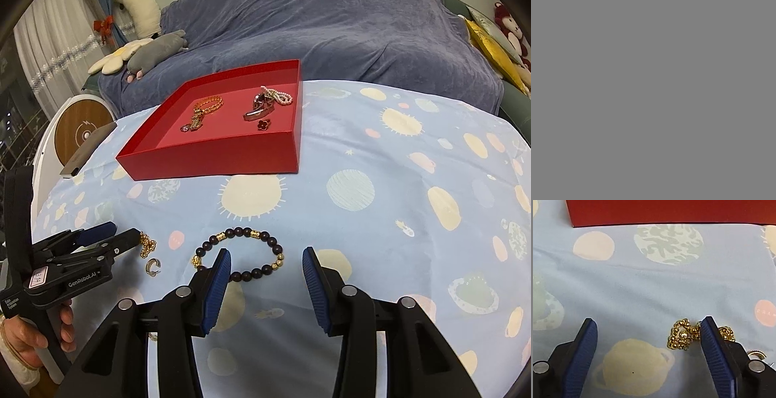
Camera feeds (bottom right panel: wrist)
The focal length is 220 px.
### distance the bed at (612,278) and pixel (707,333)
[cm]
7 centimetres

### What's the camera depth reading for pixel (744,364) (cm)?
8 centimetres

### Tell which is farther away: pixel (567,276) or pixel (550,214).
pixel (550,214)

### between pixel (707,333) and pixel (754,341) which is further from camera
pixel (754,341)

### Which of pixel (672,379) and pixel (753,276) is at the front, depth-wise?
pixel (672,379)

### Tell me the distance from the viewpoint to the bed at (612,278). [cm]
14 centimetres

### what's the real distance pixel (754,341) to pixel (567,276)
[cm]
13 centimetres

